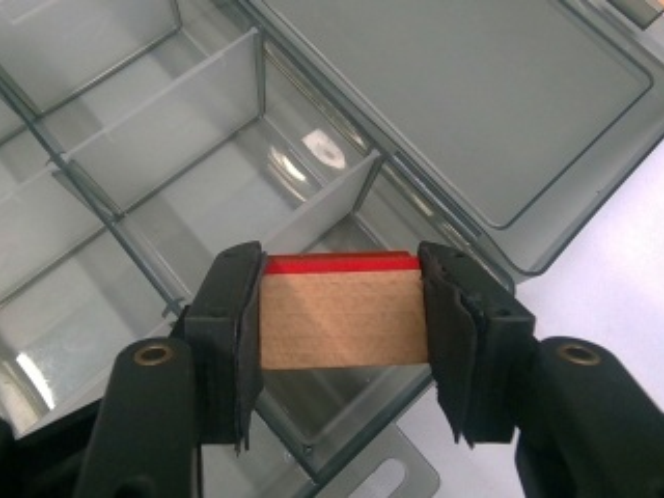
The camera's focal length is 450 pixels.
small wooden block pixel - x=341, y=318
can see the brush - Nope.
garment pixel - Garment not visible.
